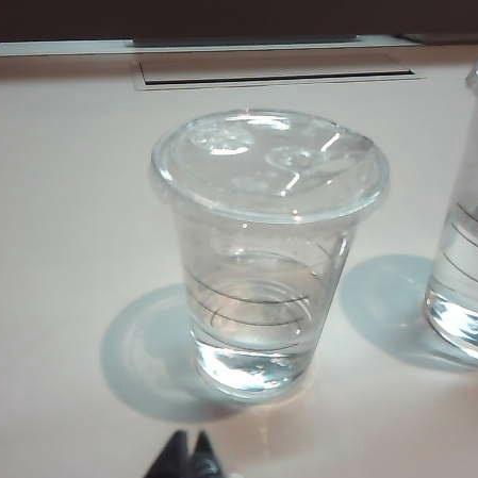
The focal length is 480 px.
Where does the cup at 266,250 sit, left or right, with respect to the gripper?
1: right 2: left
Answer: 1: right
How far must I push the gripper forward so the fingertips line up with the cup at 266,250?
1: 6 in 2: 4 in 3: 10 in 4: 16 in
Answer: 2: 4 in
